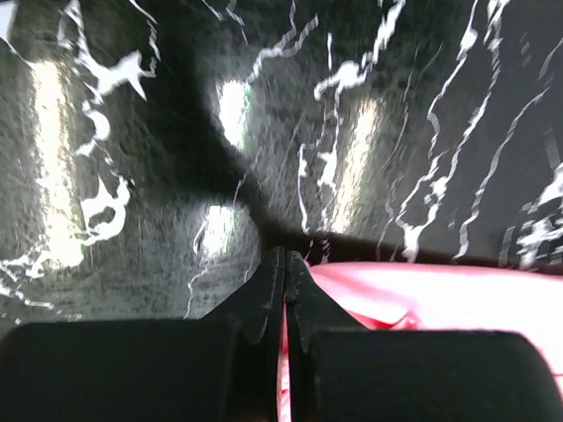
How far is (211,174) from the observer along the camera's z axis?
153 millimetres

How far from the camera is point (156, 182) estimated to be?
148 mm

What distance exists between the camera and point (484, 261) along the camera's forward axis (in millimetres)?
237

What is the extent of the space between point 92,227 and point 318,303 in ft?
0.333

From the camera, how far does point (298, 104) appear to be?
0.150m

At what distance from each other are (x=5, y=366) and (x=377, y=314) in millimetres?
197

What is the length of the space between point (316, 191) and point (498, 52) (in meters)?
0.101

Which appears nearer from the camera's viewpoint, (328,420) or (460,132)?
(328,420)

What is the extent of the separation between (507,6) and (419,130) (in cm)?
6.1

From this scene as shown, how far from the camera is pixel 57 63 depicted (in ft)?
0.393

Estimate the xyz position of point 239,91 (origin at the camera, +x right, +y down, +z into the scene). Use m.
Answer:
(-0.015, -0.044, 0.141)

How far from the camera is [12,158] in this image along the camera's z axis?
12.9cm

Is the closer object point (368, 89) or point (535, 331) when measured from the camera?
point (368, 89)

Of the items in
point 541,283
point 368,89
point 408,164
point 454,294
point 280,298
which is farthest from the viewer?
point 541,283

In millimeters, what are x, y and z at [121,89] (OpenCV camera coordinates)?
(-53, -40, 129)

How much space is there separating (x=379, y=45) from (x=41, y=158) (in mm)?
129

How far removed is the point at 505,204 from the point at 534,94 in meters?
0.063

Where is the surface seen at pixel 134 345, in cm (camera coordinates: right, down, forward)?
(-1.3, 1.2, 3.4)

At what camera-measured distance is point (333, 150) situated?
165mm

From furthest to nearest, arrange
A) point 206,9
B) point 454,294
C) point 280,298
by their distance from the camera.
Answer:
point 454,294 > point 206,9 > point 280,298

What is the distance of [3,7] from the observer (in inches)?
4.30

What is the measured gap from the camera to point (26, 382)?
0.032 metres

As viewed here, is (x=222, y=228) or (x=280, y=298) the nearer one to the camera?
(x=280, y=298)
